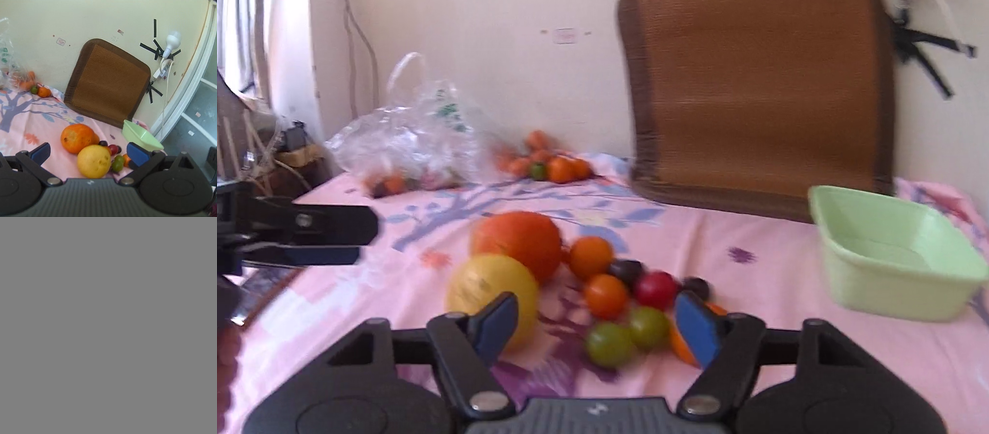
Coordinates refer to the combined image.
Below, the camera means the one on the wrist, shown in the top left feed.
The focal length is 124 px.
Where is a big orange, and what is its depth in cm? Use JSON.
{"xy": [77, 137], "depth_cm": 22.8}
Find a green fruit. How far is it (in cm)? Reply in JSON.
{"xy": [34, 89], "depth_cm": 39.9}
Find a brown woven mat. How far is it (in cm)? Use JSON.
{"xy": [109, 83], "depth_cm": 53.9}
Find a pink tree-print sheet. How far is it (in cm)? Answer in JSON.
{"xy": [4, 120], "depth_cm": 21.0}
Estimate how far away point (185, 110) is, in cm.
60.9
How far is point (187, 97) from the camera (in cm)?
60.9
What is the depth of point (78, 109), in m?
0.485
